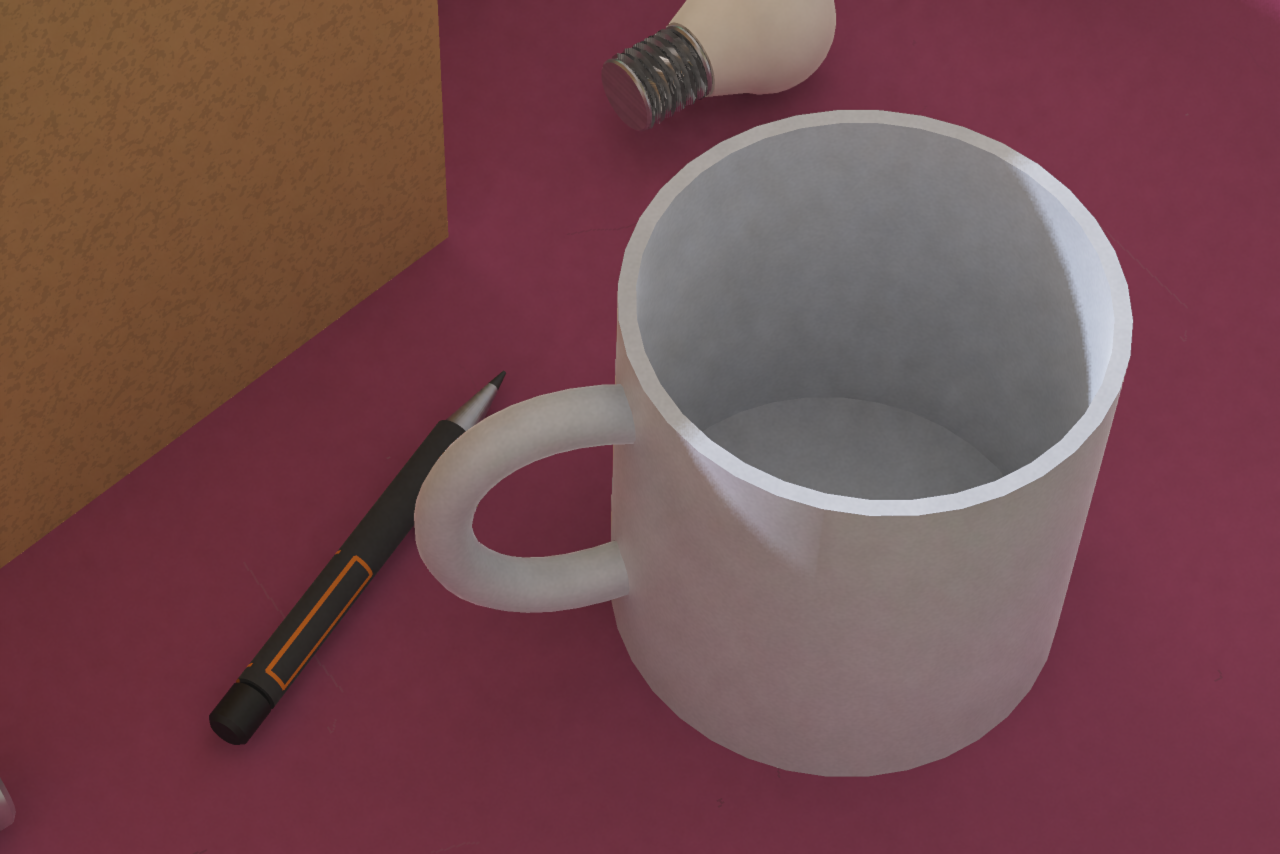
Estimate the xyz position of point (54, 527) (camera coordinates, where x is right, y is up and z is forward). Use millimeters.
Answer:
(-110, -19, 543)

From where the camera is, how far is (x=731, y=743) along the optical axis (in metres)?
0.52

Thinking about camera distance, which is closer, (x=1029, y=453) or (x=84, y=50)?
(x=84, y=50)

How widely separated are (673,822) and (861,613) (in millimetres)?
63

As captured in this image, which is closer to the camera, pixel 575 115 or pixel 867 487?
pixel 867 487

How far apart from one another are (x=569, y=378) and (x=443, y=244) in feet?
0.14

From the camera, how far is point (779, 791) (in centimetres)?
51.5

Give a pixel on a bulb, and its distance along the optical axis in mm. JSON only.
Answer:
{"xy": [718, 55], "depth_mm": 589}

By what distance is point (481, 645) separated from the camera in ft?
1.74

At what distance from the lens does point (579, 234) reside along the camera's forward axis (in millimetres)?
588

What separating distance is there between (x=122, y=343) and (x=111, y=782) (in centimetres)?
7.9

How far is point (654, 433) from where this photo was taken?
1.528ft

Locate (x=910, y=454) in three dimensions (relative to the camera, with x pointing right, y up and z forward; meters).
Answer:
(0.052, -0.005, 0.553)

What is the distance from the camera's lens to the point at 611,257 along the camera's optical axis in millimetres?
585

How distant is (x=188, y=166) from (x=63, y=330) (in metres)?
0.04

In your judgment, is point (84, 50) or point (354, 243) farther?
point (354, 243)

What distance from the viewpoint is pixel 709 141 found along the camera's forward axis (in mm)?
604

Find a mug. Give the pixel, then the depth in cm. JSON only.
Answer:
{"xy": [840, 378], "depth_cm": 55.6}

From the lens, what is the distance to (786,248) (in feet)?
1.71
